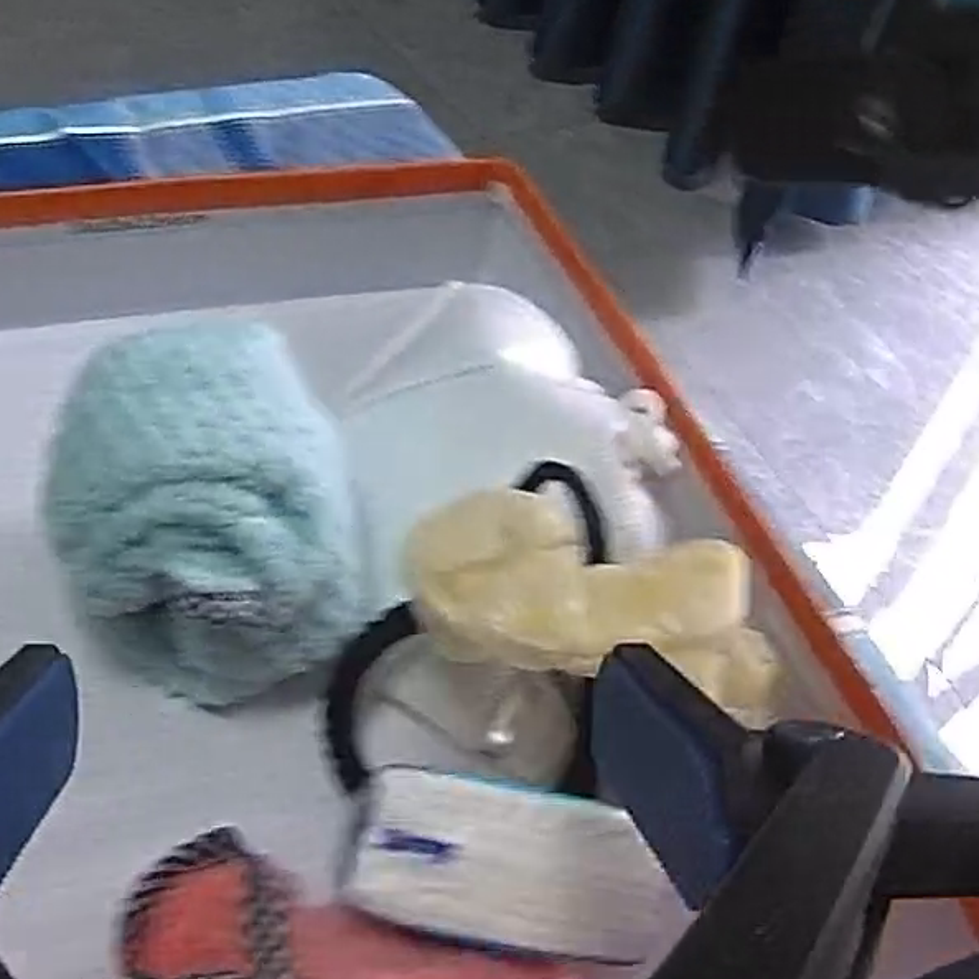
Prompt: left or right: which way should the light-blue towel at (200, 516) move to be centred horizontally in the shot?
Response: Right.

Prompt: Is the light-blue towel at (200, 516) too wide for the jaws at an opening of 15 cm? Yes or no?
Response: No.

